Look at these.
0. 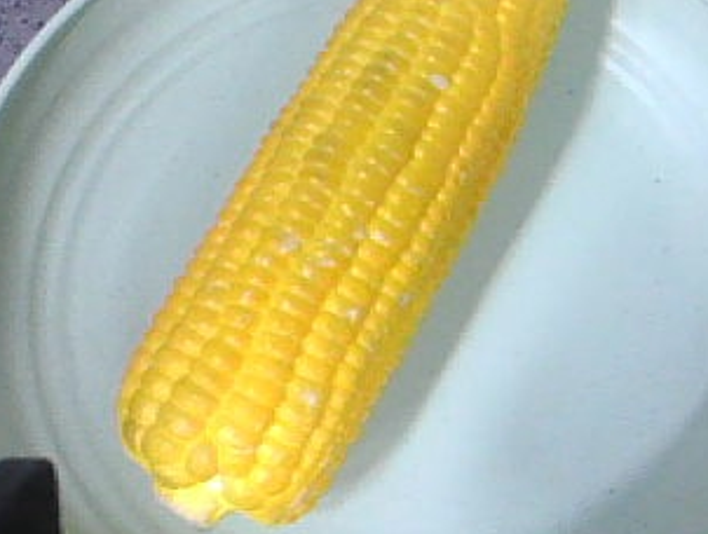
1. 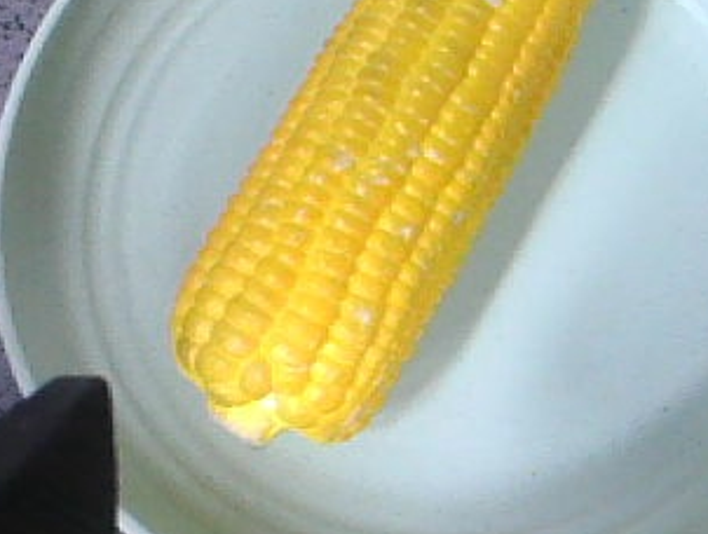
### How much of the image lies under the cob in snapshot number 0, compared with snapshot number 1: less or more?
Less

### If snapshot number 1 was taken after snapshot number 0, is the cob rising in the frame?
Yes

